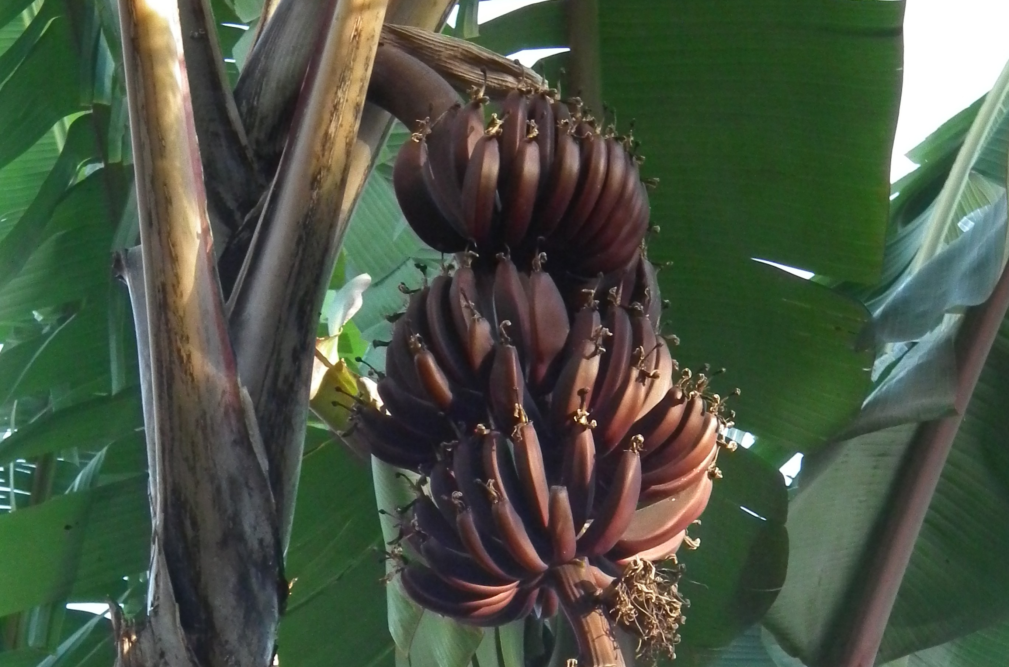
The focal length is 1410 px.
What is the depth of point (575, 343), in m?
1.51
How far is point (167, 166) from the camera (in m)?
1.46
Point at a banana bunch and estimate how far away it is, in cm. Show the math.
Position in the image: (541, 437)
Edges: (484, 134), (509, 619)
Apparent span = √((509 − 484)² + (619 − 134)²) = 486 px
Real span ≈ 52.2 cm
Depth = focal length × real span ÷ apparent span = 1410 × 52.2 ÷ 486 = 151.4 cm
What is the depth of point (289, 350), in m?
1.51
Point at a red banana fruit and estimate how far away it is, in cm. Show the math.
Position in the image: (545, 325)
Edges: (540, 258), (542, 388)
Apparent span = √((542 − 540)² + (388 − 258)²) = 130 px
Real span ≈ 14.0 cm
Depth = focal length × real span ÷ apparent span = 1410 × 14.0 ÷ 130 = 151.8 cm
